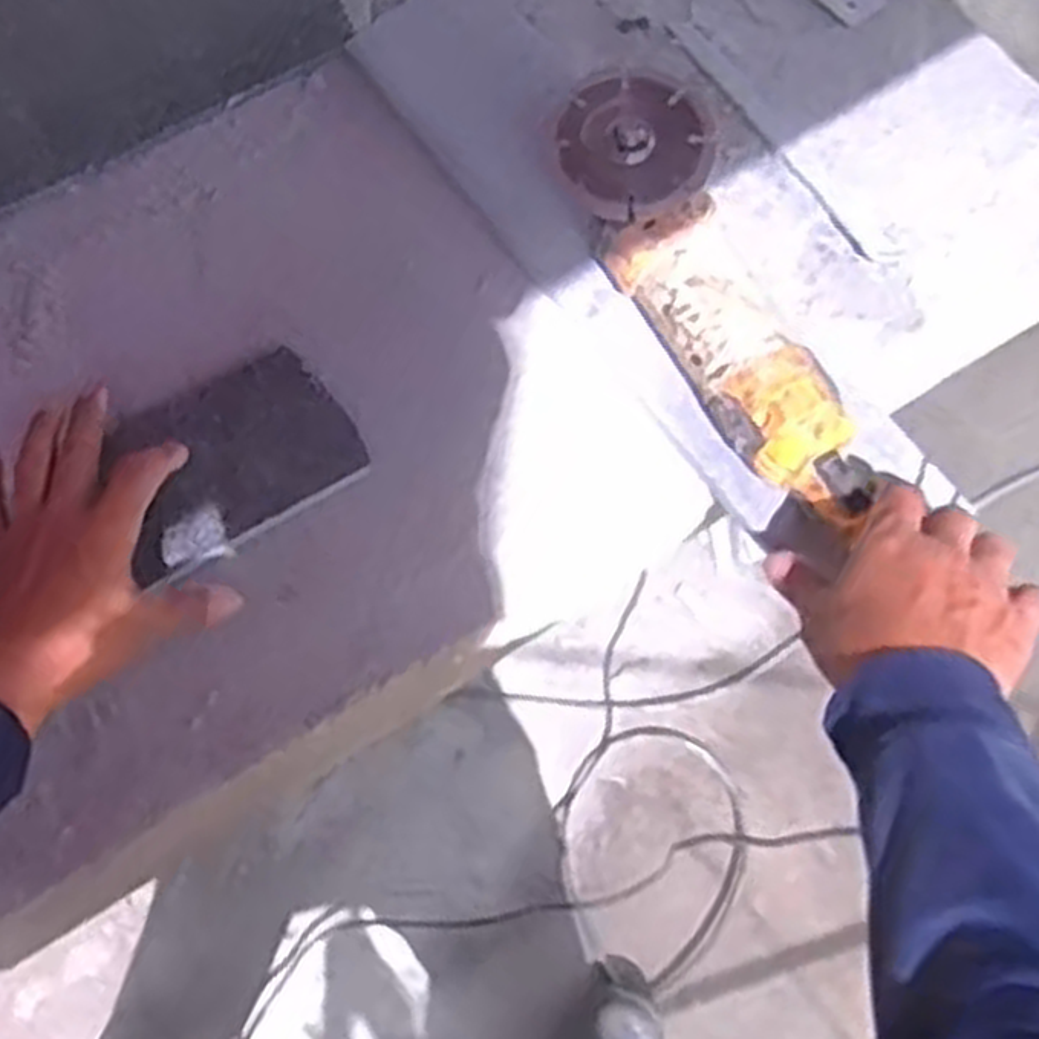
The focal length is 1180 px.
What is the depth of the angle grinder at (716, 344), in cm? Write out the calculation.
Edges: (599, 75), (829, 562)
True span ~ 32.4 cm
Span in the image = sqrt((829 - 599)**2 + (562 - 75)**2) = 539 px
Distance from the camera = focal length * true span / span in the image = 1180 * 32.4 / 539 = 70.9 cm
